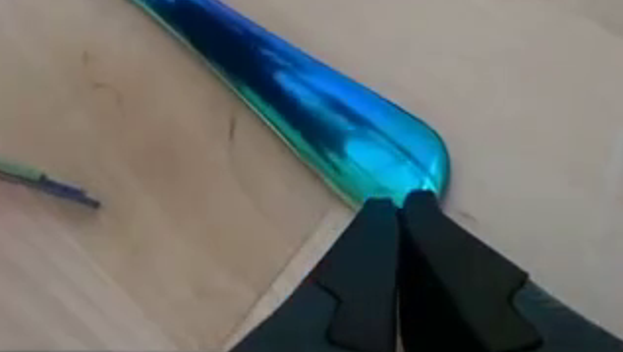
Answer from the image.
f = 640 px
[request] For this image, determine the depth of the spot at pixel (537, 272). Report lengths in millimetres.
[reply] Depth: 106mm.
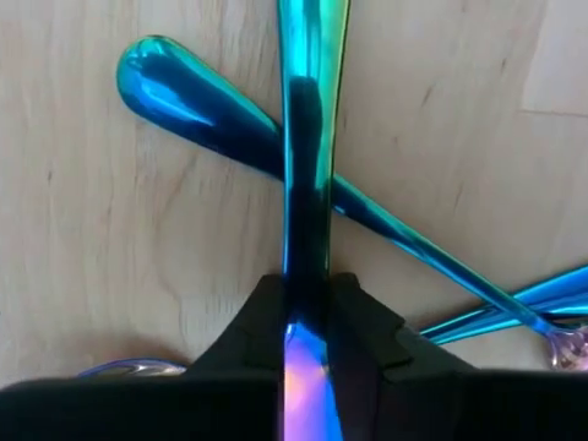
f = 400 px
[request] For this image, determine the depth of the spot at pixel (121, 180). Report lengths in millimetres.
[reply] Depth: 88mm.
